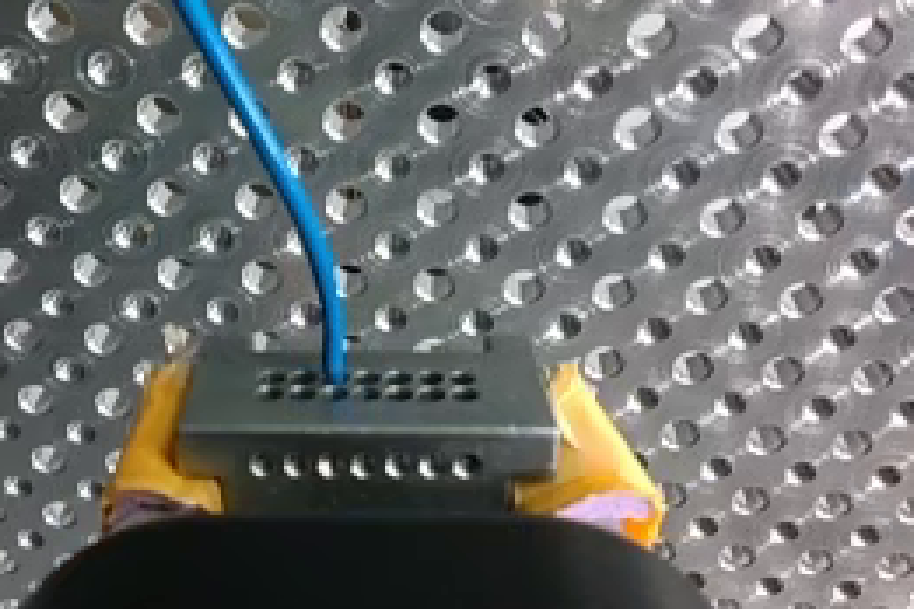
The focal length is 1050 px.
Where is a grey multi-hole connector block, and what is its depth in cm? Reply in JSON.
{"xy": [414, 439], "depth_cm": 11.2}
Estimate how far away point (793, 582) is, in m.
0.279
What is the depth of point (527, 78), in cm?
21.3
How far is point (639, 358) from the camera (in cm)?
24.6
